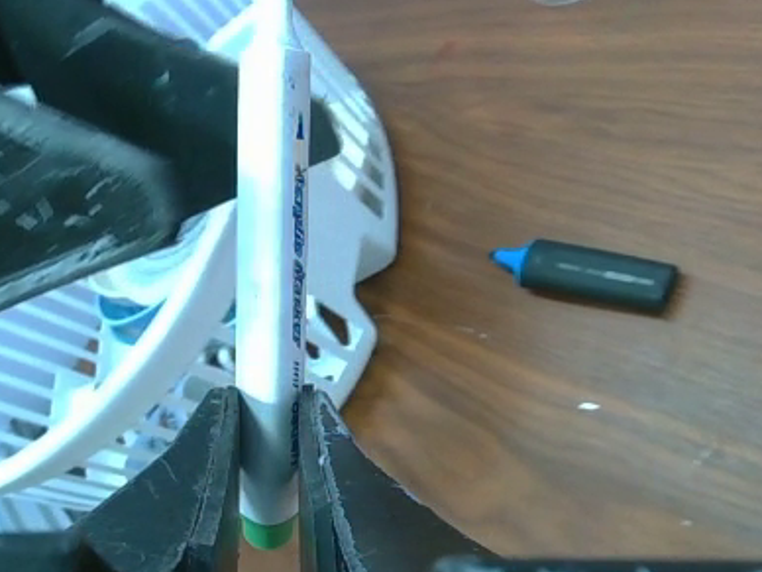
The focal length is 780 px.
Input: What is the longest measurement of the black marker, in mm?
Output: 95mm or so.
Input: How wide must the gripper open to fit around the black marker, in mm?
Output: About 24mm, judging by the image.
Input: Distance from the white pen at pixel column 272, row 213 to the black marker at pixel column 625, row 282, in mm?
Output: ~278mm
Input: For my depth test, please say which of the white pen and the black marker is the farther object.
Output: It's the black marker.
